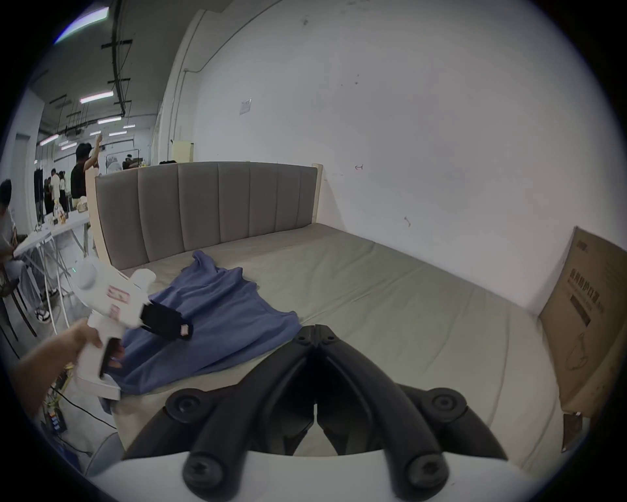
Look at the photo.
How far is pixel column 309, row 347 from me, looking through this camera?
Its depth is about 8.4 centimeters.

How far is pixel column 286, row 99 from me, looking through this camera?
Its depth is about 114.6 centimeters.

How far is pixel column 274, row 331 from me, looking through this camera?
Its depth is about 37.6 centimeters.

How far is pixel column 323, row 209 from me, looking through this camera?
Its depth is about 120.1 centimeters.

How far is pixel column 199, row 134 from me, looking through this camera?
Its depth is about 259.6 centimeters.

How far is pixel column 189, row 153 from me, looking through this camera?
Its depth is about 278.5 centimeters.

